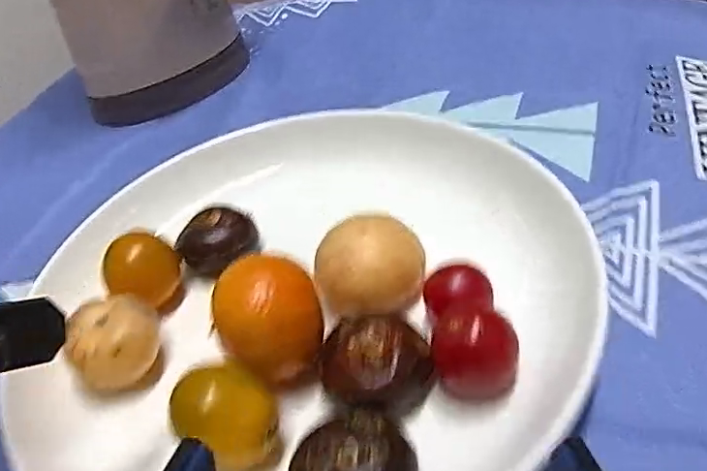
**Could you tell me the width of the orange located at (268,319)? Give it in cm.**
3.8 cm, roughly.

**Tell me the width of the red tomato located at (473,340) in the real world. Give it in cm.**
About 2.9 cm.

